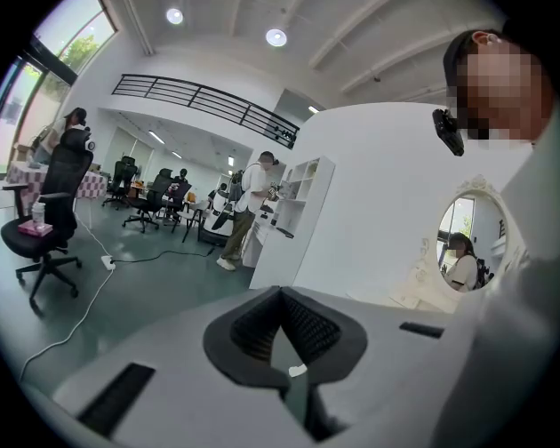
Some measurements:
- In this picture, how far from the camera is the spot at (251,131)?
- 3.06 metres.
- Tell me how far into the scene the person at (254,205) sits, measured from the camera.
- 1.62 metres.
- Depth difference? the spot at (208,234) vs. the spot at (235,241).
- 0.67 metres.
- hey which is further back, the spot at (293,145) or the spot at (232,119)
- The spot at (293,145).
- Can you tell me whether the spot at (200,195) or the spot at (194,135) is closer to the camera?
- The spot at (194,135).
